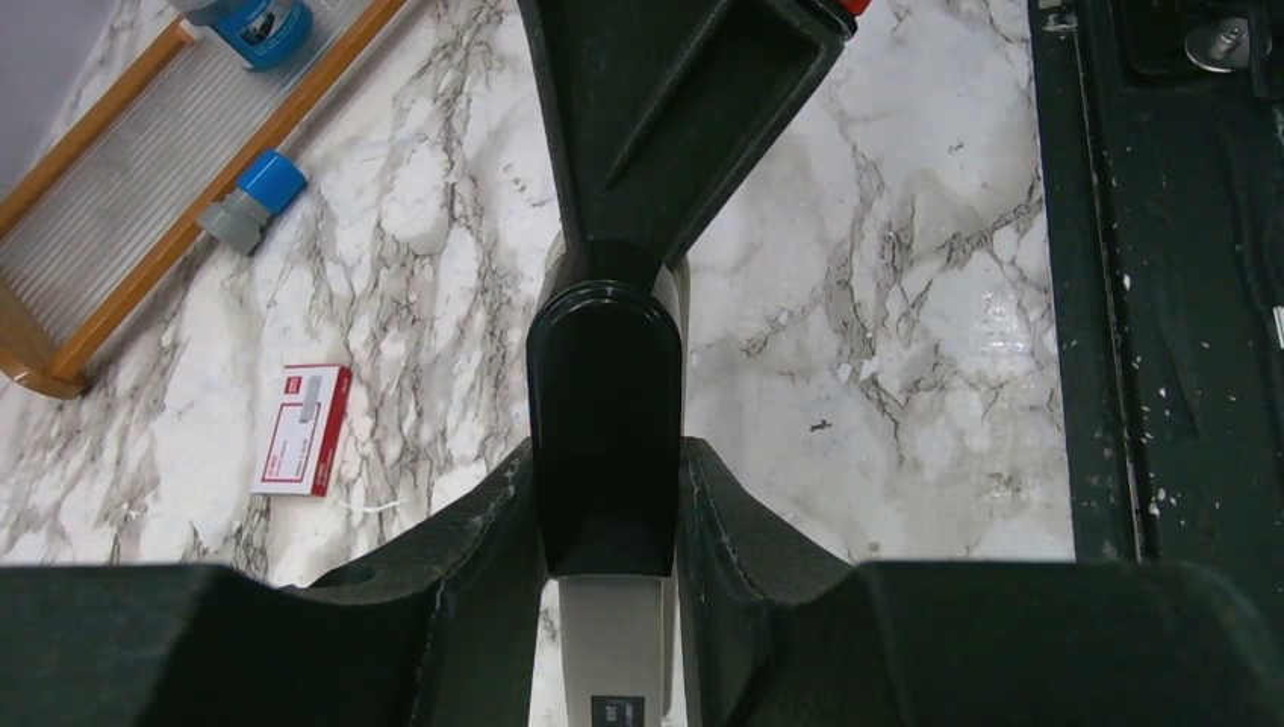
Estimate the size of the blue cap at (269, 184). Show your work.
Physical size: about 3.1 cm
Endpoints: (255, 199), (291, 162)
Size in pixels = sqrt((291 - 255)^2 + (199 - 162)^2) = 52 px
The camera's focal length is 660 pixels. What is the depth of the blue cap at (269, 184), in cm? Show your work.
Distance = focal length * physical size / size in pixels = 660 * 3.1 / 52 = 39.3 cm
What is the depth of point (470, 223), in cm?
37.3
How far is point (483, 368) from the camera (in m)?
0.336
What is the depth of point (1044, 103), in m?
0.305
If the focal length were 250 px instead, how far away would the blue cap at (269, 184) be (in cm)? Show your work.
Distance = focal length * physical size / size in pixels = 250 * 3.1 / 52 = 14.9 cm
